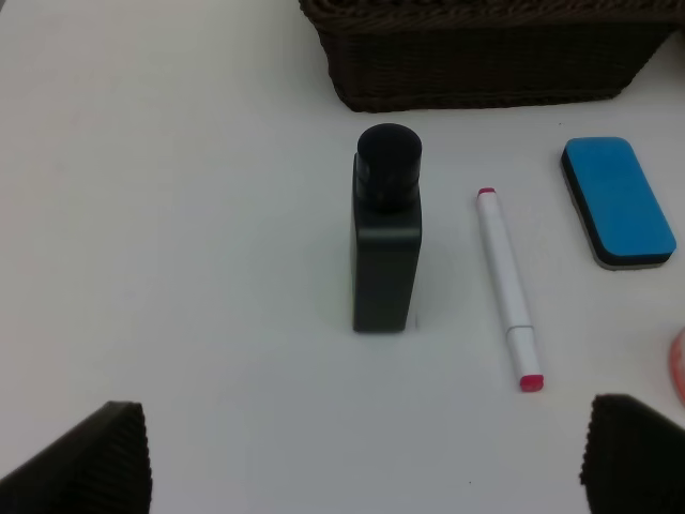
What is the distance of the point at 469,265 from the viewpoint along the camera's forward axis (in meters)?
0.447

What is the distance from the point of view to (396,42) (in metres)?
0.461

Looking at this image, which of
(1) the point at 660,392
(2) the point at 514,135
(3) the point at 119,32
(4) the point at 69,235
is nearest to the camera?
(1) the point at 660,392

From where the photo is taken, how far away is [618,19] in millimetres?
450

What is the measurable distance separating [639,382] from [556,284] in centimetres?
8.0

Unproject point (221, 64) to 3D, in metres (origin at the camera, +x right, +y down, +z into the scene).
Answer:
(-0.110, -0.168, 0.563)

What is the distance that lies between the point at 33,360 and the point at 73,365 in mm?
24

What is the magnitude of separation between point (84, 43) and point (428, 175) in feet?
1.075

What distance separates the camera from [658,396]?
1.297ft

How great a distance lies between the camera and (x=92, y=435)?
10.3cm

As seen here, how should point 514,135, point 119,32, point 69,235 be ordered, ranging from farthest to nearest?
point 119,32
point 514,135
point 69,235

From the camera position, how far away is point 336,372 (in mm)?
398

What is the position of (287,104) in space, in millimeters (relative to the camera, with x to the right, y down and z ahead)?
(-51, -128, 537)

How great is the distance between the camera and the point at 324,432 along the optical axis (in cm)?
37.6

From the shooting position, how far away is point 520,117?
53.4 cm

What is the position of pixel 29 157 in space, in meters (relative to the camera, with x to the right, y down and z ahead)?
(-0.239, -0.076, 0.492)

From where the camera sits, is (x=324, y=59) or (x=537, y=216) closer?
(x=537, y=216)

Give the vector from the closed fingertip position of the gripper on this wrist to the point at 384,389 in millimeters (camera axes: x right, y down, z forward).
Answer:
(18, 48, 268)

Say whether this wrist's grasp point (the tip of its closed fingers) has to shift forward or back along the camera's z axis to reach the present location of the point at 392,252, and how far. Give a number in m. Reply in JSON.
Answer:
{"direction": "forward", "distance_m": 0.212}

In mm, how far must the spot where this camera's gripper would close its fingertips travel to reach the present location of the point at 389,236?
212

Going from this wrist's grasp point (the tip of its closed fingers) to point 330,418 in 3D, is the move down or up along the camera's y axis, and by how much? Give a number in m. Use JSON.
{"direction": "down", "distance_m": 0.062}

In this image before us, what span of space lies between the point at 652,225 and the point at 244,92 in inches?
13.02

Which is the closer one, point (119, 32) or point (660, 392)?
point (660, 392)

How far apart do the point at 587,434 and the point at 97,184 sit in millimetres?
439

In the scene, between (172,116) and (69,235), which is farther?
(172,116)

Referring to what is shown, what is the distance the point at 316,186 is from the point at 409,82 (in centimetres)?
10.9

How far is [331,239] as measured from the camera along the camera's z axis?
0.457m
